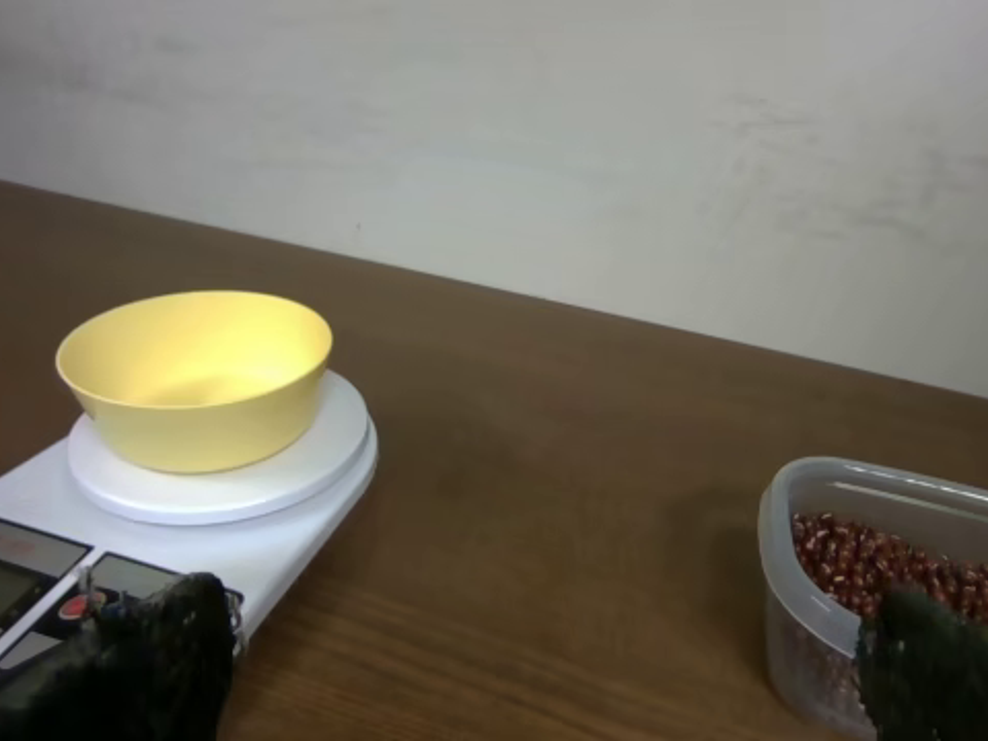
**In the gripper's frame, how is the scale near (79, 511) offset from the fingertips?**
Left 217mm, then down 111mm, then forward 172mm

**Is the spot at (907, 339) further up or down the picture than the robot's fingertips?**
Up

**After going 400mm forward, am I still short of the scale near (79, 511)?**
No

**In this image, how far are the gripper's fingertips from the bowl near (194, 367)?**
342mm

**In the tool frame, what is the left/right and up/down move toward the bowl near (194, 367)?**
Left 203mm, then down 81mm

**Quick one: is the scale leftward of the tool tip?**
Yes

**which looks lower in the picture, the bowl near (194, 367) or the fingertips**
The fingertips

